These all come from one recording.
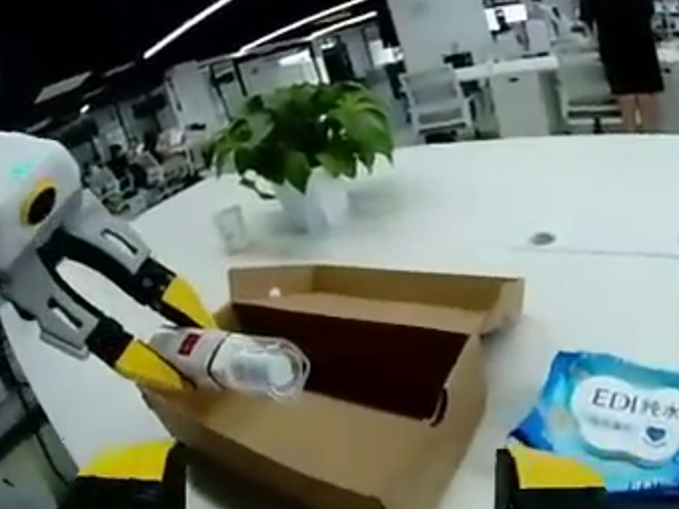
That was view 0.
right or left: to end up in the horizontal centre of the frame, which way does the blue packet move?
left
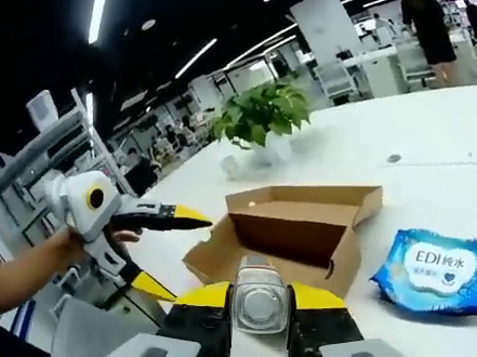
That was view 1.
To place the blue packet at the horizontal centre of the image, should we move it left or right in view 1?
left
